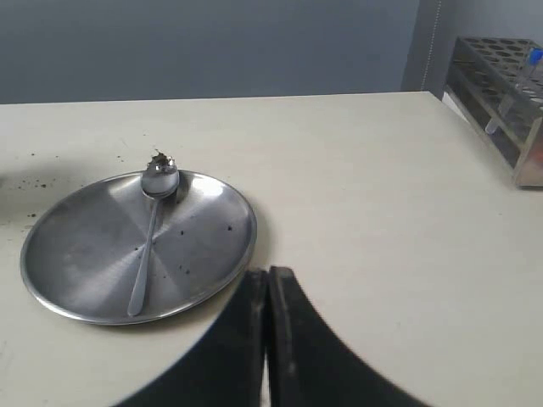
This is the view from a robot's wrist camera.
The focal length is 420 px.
what depth is point (542, 140) at
(Unit: m)
About 0.438 m.
Tell me the depth offset from point (289, 336) to point (417, 342). (Unit: m)
That's about 0.228 m.
Which sits closer to the camera, point (240, 33) or the metal rack at (507, 102), in this frame?
I'd say the metal rack at (507, 102).
From the camera, how far is point (237, 301) (m)?
0.094 m from the camera.
Who's closer to the camera, point (422, 370) or point (187, 184)?
Point (422, 370) is the nearer one.
If you stretched a string from the metal rack at (507, 102) straight to point (289, 336), how long would it be (m)?
About 0.522 m.
